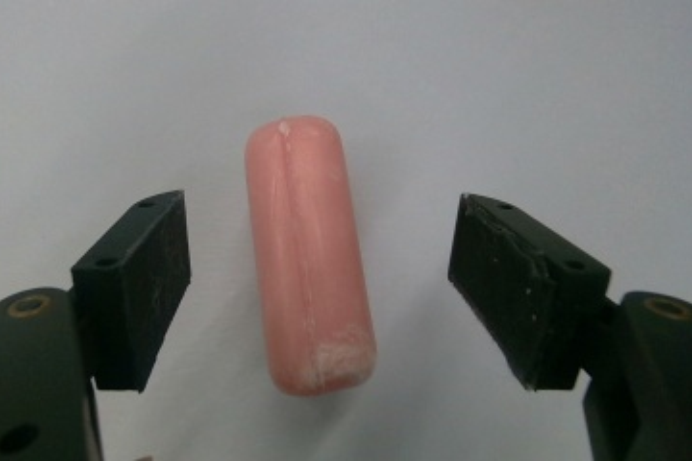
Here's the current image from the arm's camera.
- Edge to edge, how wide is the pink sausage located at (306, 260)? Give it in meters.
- Around 0.029 meters, I'd say.
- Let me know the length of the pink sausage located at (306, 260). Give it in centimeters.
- 7.7 centimeters.
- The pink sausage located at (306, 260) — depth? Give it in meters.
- Roughly 0.112 meters from the viewpoint.
